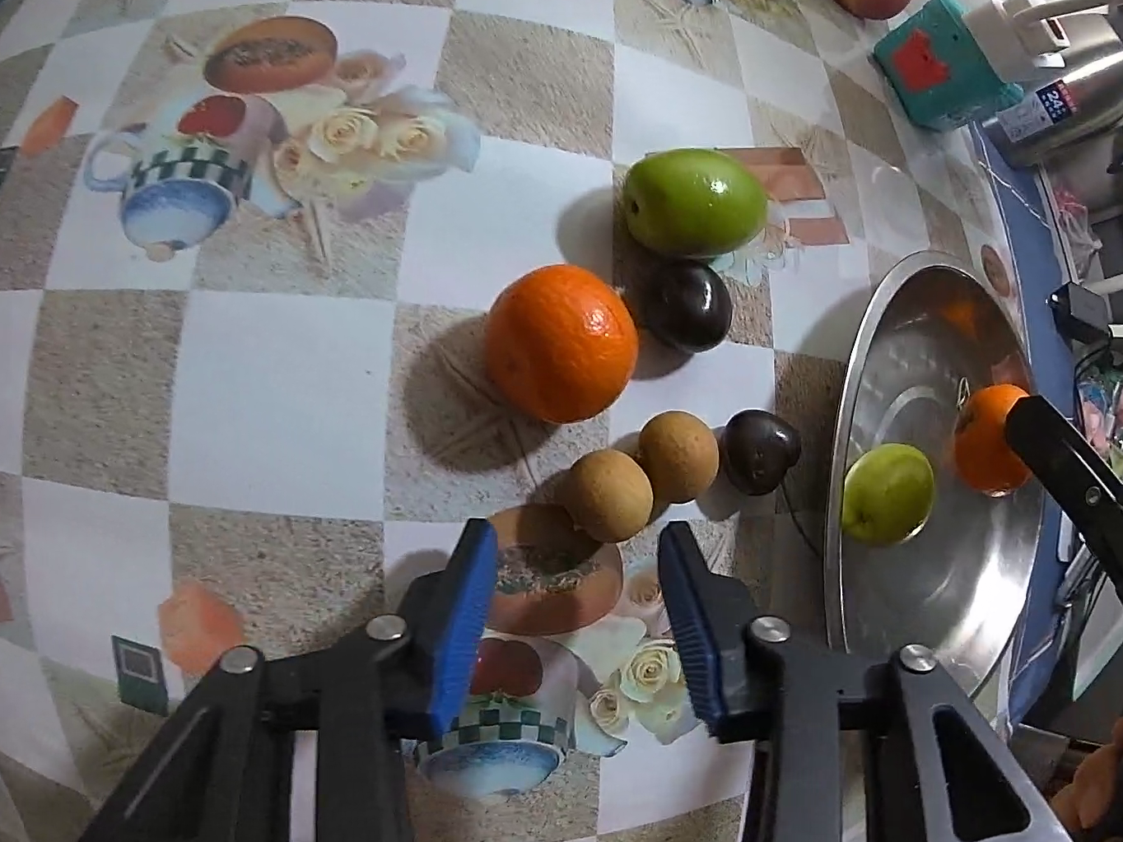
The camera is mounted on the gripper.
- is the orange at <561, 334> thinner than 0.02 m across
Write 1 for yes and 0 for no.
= 0
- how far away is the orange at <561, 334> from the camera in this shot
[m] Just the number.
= 0.115
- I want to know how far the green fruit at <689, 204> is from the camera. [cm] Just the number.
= 13.8
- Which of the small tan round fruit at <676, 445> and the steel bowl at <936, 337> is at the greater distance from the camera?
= steel bowl
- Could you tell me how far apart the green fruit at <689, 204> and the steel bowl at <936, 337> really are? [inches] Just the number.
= 7.1
